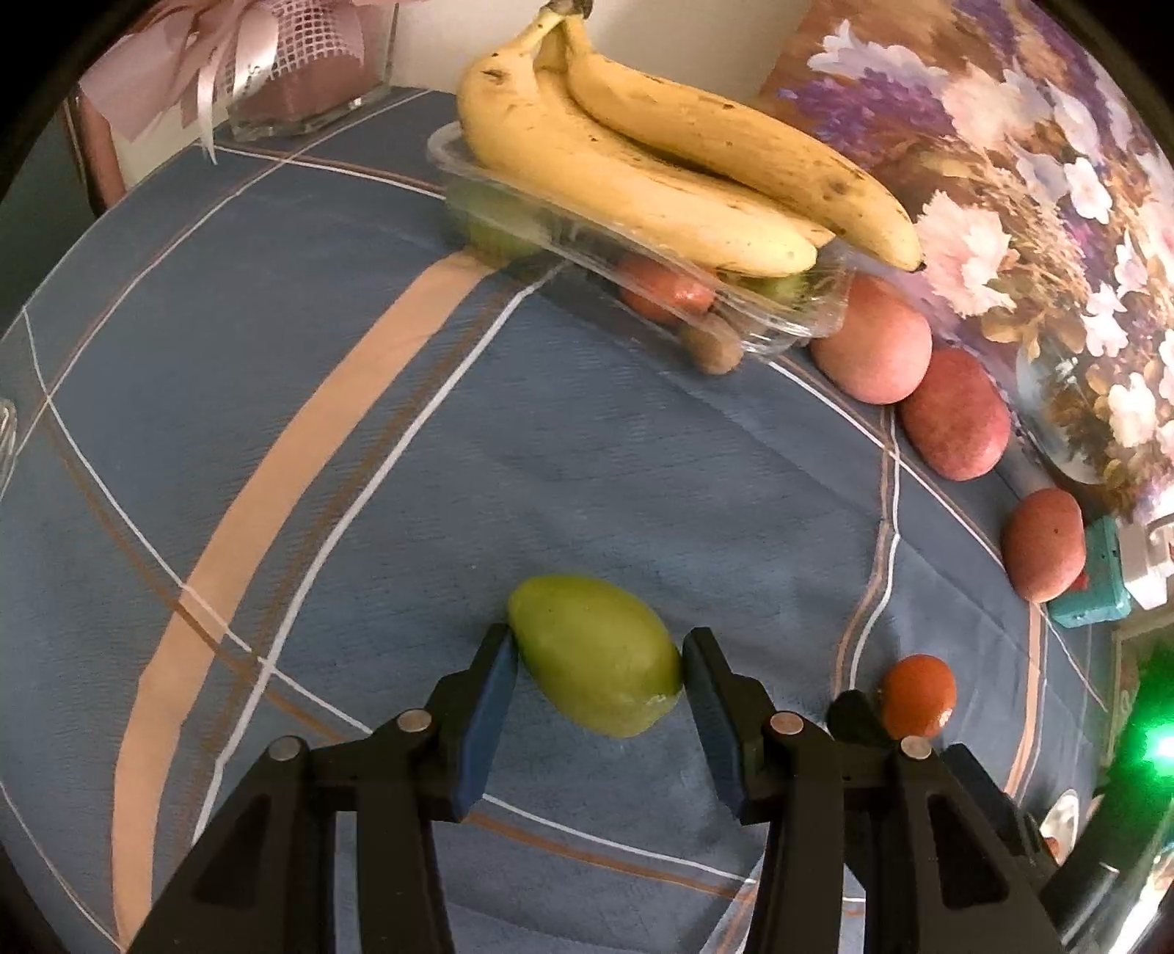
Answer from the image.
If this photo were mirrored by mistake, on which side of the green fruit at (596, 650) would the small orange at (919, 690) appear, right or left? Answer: left
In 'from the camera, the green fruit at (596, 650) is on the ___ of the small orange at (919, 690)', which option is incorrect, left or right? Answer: right
